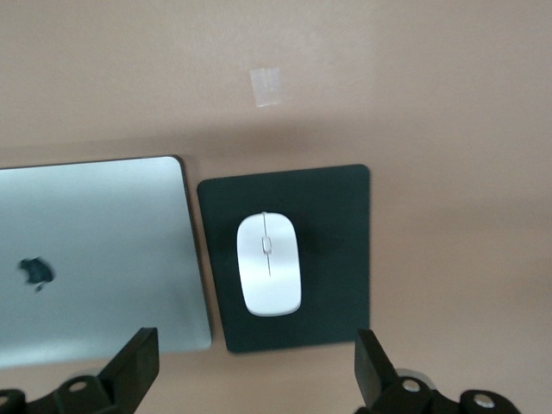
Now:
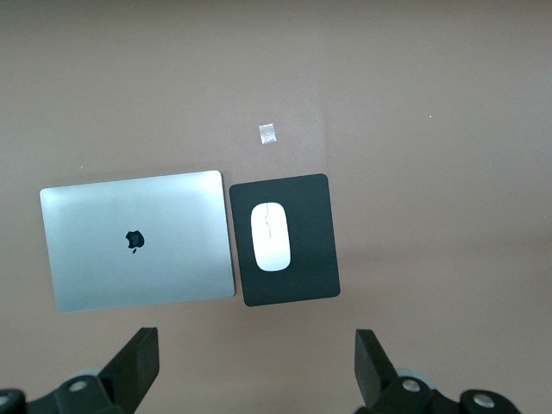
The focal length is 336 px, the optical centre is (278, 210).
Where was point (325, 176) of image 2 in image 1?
[366, 168]
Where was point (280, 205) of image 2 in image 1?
[287, 218]
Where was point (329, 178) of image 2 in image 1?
[373, 171]
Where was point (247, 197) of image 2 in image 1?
[229, 201]
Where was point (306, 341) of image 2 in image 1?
[316, 393]
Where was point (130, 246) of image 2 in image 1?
[31, 281]
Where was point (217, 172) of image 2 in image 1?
[173, 160]
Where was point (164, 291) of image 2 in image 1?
[100, 342]
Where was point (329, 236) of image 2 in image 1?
[361, 262]
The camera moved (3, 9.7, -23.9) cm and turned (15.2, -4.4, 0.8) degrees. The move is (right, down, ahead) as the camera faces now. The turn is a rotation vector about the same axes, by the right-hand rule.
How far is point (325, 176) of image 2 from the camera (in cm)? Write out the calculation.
Same point in image 1: (366, 168)
Lens distortion: small
With the camera's turn undone = (366, 168) rotated by (-15.2, 4.4, -0.8) degrees = (395, 256)
Shift in y = 256 - 176 = 80 px
Pixels from centre = 256 - 210 = 46 px
Depth = (focal length * move down - pixels from centre * move ahead) / shift = (336 * 9.7 - 46 * (-23.9)) / 80 = (3259.2 - (-1099.4)) / 80 = 4358.6 / 80 = 54.5 cm
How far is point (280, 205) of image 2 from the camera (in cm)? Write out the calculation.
Same point in image 1: (287, 218)
Lens distortion: small
With the camera's turn undone = (287, 218) rotated by (-15.2, 4.4, -0.8) degrees = (315, 310)
Shift in y = 310 - 205 = 105 px
Pixels from centre = 310 - 210 = 100 px
Depth = (focal length * move down - pixels from centre * move ahead) / shift = (336 * 9.7 - 100 * (-23.9)) / 105 = (3259.2 - (-2390)) / 105 = 5649.2 / 105 = 53.8 cm
